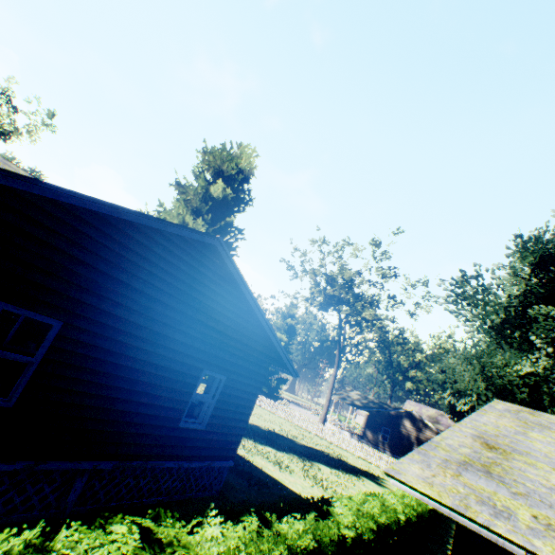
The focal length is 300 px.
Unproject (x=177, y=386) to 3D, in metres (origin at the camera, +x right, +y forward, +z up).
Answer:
(-2.66, 7.96, -2.90)

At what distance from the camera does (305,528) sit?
6.13 meters

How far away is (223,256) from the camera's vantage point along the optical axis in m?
7.94

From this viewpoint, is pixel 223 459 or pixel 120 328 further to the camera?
pixel 223 459

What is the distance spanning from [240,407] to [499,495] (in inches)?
304

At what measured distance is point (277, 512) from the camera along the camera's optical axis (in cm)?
631

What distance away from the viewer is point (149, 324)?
23.2ft

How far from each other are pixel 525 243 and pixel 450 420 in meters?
70.0

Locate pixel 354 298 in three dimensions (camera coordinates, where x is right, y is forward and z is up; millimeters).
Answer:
(8671, 34571, -2474)

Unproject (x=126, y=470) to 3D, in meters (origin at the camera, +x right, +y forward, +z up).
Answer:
(-3.64, 7.20, -4.63)

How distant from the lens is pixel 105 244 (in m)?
6.07

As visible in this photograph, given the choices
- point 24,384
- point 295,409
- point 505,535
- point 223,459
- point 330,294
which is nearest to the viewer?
point 505,535

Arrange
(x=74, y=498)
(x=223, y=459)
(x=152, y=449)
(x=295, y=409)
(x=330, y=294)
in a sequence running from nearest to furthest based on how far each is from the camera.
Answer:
(x=74, y=498), (x=152, y=449), (x=223, y=459), (x=330, y=294), (x=295, y=409)

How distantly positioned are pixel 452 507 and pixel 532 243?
650 inches

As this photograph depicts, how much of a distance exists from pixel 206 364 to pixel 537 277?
18988 mm

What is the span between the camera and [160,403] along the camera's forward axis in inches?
299

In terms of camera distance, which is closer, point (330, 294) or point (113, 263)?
point (113, 263)

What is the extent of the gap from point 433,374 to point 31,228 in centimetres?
5060

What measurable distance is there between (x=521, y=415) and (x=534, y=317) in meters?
12.7

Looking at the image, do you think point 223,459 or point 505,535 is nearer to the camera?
point 505,535

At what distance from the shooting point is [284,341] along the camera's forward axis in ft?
155

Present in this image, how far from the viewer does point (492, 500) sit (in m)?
3.64

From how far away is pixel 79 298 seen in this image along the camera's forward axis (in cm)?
581
